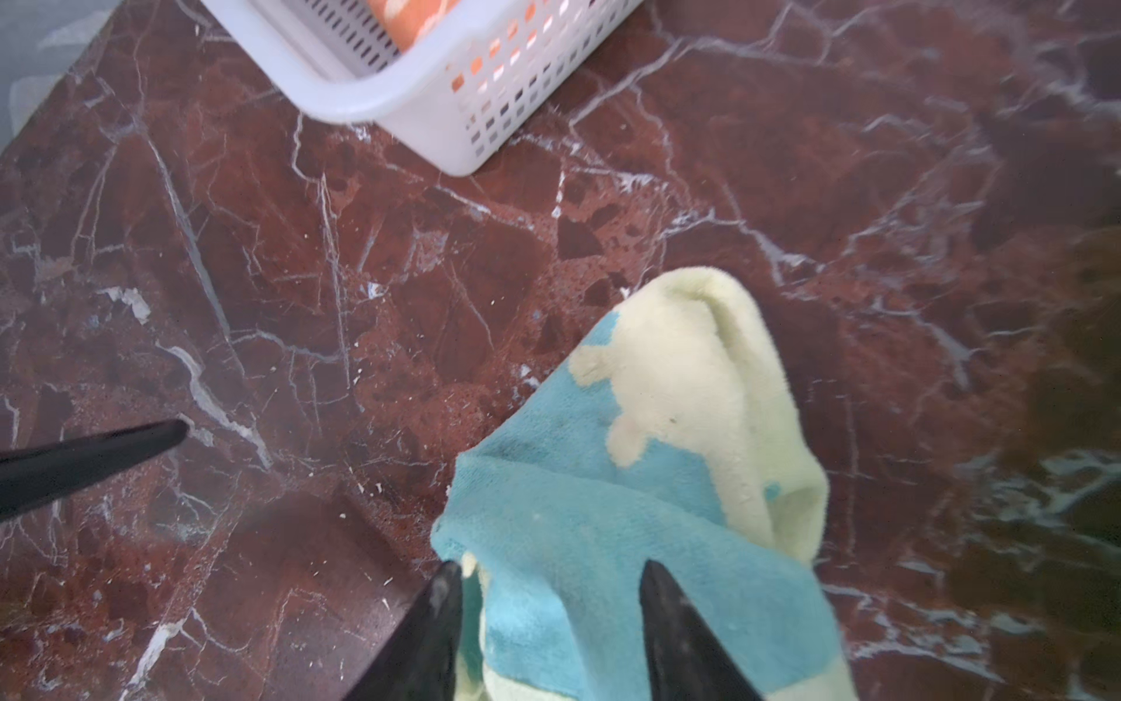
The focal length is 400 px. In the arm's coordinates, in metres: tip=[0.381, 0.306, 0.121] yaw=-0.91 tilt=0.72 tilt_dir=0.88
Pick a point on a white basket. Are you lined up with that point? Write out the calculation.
White basket: at (453, 93)
Where the gripper would land if it went straight down: (566, 539)
Error right in the picture ≈ -0.044 m
Error up in the picture ≈ 0.167 m
Picture right, in the arm's axes = (cos(yaw), sin(yaw)) = (cos(-0.91), sin(-0.91)) = (0.614, -0.790)
Picture up, in the arm's axes = (-sin(yaw), cos(yaw)) = (0.790, 0.614)
Move = error right × picture right + error up × picture up = -0.044 × (0.614, -0.790) + 0.167 × (0.790, 0.614) = (0.105, 0.137) m
Target = tip + move = (0.381, 0.306) + (0.105, 0.137) = (0.486, 0.443) m
Length of the move = √(0.105² + 0.137²) = 0.173 m
Lined up (within 0.02 m)? 0.173 ≥ 0.02, so no
